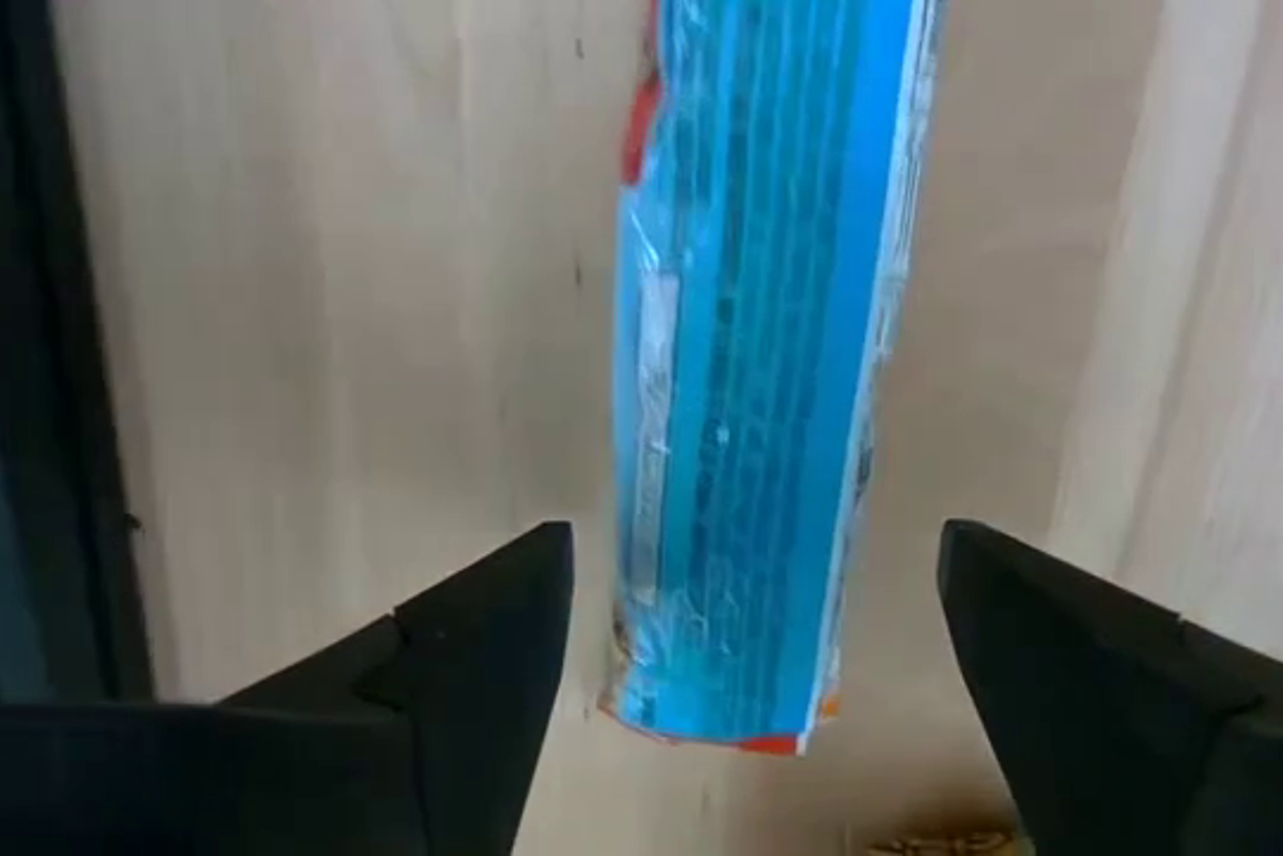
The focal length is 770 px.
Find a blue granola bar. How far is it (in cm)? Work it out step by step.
Position in the image: (751, 357)
Opposite edges: (617, 344), (876, 380)
Apparent size = sqrt((876 - 617)^2 + (380 - 344)^2) = 261 px
True size ≈ 3.2 cm
Depth = focal length * true size / apparent size = 770 * 3.2 / 261 = 9.4 cm
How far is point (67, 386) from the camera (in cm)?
10.8
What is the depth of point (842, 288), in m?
0.086
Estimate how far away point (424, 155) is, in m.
0.105
